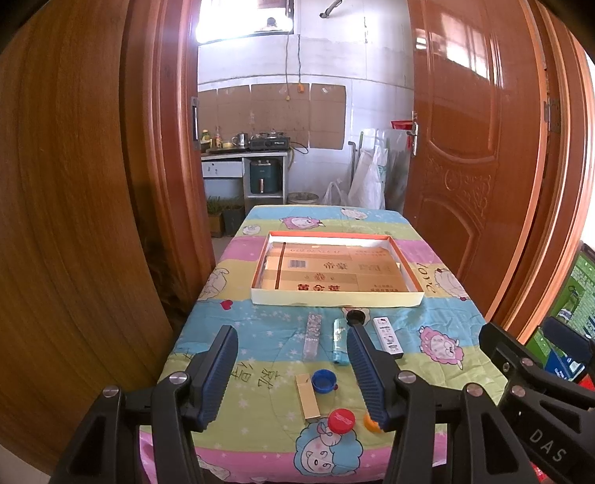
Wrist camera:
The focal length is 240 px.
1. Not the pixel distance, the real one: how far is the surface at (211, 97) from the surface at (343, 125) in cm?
132.8 cm
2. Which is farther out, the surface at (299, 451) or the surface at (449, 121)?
the surface at (449, 121)
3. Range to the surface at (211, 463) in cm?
15.7 cm
